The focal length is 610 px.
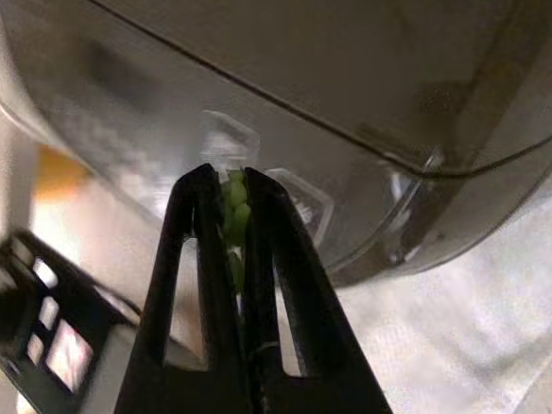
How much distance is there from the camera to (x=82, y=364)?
1.850 ft

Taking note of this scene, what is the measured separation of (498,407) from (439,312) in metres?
0.060

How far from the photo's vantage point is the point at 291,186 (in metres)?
0.177

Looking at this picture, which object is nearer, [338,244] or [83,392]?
[338,244]

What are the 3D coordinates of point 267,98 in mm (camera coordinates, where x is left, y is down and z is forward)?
(3, -30, 173)

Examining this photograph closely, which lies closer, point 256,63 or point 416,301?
point 256,63

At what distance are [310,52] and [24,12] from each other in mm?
146

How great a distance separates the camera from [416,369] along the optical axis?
1.285 ft

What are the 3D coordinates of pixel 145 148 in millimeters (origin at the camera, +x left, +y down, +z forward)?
(47, -21, 214)

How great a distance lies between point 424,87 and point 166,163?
0.094 meters

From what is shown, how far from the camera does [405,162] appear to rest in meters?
0.155

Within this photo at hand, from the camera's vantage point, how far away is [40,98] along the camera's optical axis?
25.2 centimetres

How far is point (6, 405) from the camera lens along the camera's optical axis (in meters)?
0.818

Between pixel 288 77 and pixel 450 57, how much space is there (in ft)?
0.139

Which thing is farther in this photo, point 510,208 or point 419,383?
point 419,383

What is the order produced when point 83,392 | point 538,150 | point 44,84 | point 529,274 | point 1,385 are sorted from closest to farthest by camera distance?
point 538,150, point 44,84, point 529,274, point 83,392, point 1,385

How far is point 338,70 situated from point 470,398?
0.276 meters

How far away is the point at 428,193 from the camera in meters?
0.157

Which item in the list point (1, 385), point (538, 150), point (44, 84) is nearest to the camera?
point (538, 150)

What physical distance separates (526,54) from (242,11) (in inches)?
2.90

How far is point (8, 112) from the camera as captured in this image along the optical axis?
2.150 ft

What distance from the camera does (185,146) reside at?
200 mm

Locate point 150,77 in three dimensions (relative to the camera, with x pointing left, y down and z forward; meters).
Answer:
(0.043, -0.044, 0.202)
